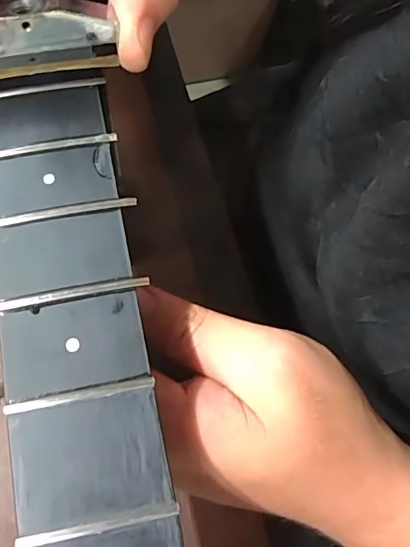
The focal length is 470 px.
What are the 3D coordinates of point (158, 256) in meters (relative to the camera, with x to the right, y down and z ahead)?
(-0.032, -0.012, 0.294)

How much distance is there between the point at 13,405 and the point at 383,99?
0.737 feet

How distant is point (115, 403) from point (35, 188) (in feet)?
0.263

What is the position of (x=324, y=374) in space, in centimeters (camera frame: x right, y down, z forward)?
(4.1, 3.6, 18.1)

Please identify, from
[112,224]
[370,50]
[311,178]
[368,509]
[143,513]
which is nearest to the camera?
[143,513]

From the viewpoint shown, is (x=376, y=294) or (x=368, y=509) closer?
(x=368, y=509)

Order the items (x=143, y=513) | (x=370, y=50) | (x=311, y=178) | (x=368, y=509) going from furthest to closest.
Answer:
(x=311, y=178) > (x=370, y=50) > (x=368, y=509) > (x=143, y=513)

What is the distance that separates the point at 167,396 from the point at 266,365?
37mm

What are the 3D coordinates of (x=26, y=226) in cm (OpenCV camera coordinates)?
(-6.3, -1.7, 15.4)

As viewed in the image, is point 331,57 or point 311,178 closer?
point 331,57

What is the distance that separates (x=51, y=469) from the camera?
130 millimetres

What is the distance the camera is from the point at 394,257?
0.229 m

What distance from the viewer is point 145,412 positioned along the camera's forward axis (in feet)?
0.458

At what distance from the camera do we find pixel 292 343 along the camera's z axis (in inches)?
7.09

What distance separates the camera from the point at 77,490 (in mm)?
129

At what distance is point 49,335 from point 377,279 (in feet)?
0.548

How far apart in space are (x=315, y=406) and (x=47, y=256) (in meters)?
0.106

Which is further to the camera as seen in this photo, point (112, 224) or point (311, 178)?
point (311, 178)

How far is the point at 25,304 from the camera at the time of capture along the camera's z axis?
0.473 ft

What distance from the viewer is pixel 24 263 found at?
15.0cm

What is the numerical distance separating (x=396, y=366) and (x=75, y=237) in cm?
19.8

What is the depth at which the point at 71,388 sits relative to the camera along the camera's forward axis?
0.138 metres

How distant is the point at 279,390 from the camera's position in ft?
0.562
